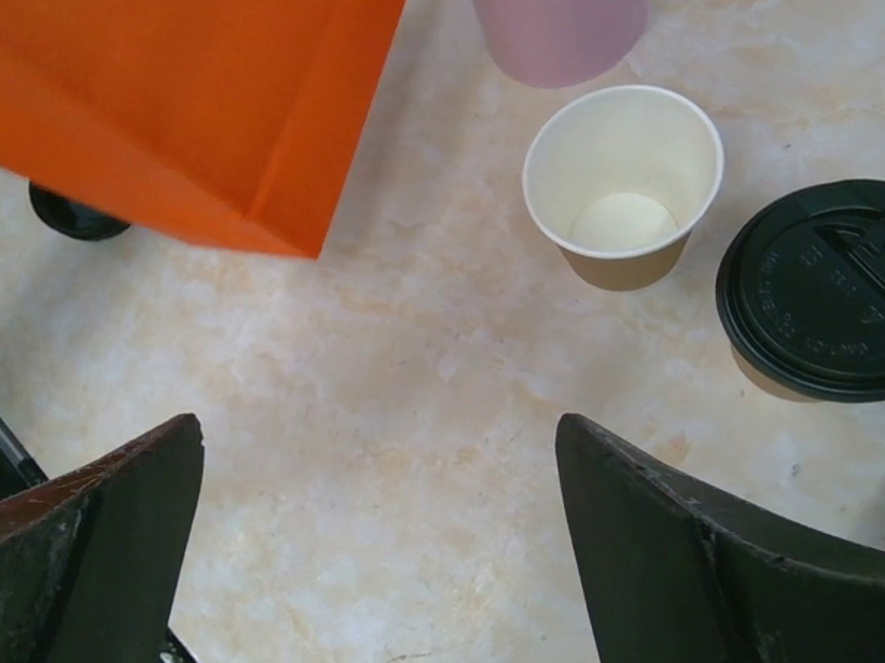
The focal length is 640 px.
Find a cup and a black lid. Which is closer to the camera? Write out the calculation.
Cup: pixel (623, 158), depth ≈ 34.3 cm
Black lid: pixel (853, 276), depth ≈ 24.1 cm
Compare the depths: 24.1 < 34.3
Closer: black lid
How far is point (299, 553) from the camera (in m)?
0.398
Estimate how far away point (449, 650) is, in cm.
35.2
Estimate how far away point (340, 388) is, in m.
0.418
